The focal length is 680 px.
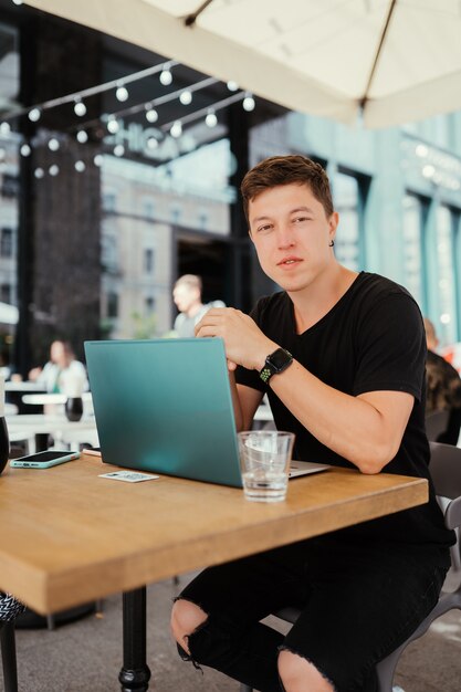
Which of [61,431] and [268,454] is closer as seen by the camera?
[268,454]

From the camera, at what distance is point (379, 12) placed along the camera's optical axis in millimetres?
2648

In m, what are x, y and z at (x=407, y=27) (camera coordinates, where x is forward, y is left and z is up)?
(2.68, -0.70, 1.26)

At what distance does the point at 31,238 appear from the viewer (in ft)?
22.6

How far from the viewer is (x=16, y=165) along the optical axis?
684 centimetres

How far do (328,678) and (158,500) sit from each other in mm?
411

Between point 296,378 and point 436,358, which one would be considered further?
point 436,358

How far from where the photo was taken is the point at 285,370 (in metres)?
1.22

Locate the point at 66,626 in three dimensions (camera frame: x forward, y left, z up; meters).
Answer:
(2.52, 0.61, -1.05)

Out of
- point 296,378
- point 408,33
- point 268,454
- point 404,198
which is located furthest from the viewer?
point 404,198

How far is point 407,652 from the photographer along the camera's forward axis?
226cm

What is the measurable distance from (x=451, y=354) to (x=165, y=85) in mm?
4744

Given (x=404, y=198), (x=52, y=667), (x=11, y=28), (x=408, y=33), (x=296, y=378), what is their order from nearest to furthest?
(x=296, y=378) < (x=52, y=667) < (x=408, y=33) < (x=11, y=28) < (x=404, y=198)

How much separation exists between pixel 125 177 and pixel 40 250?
1332 millimetres

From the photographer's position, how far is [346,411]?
1171 mm

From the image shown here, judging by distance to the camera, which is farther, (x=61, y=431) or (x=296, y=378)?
(x=61, y=431)

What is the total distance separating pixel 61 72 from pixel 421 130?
17.6 feet

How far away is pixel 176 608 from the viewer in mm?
1410

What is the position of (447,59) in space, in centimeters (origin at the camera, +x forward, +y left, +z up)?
(266, -85, 113)

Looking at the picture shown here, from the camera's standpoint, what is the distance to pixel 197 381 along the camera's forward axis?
3.57 feet

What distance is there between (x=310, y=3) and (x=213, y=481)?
2.04 metres

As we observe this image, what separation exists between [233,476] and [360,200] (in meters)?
8.84

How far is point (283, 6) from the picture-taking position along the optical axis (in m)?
2.48
